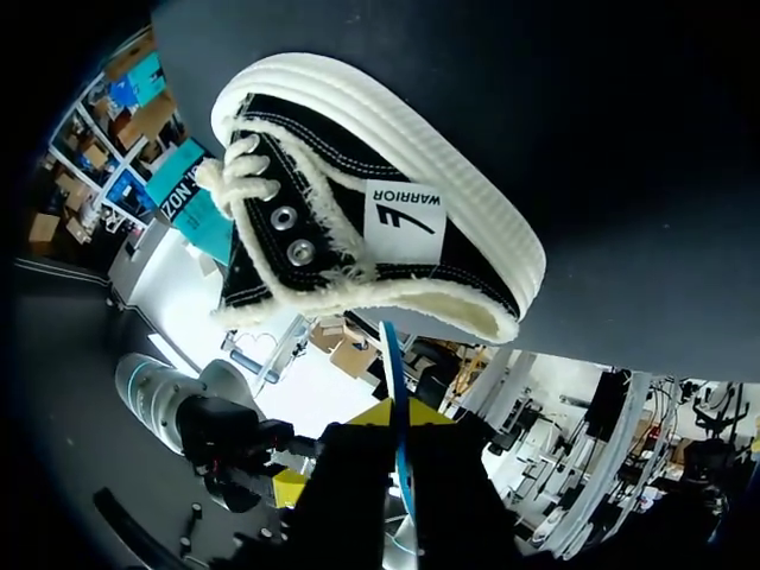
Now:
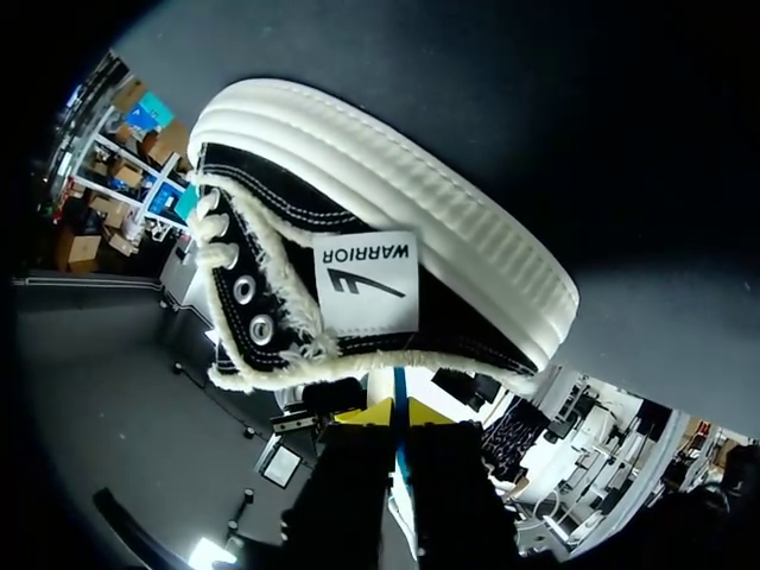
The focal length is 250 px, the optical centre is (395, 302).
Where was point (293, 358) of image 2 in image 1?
[336, 276]
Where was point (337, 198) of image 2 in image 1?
[385, 155]
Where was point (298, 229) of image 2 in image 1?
[347, 175]
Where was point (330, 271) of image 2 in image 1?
[379, 206]
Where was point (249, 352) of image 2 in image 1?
[286, 272]
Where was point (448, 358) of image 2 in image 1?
[462, 287]
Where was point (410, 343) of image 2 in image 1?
[433, 273]
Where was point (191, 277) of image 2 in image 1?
[138, 274]
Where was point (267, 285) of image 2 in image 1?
[311, 215]
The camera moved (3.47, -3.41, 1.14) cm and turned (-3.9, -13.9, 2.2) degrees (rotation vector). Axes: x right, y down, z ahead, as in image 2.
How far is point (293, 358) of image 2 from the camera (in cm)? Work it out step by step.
Match in image 1: (336, 276)
Lens distortion: too large to triangulate
Estimated depth ≈ 7.9 cm
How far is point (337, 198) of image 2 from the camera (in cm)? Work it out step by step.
Match in image 1: (385, 155)
Lens distortion: too large to triangulate
Estimated depth ≈ 7.5 cm
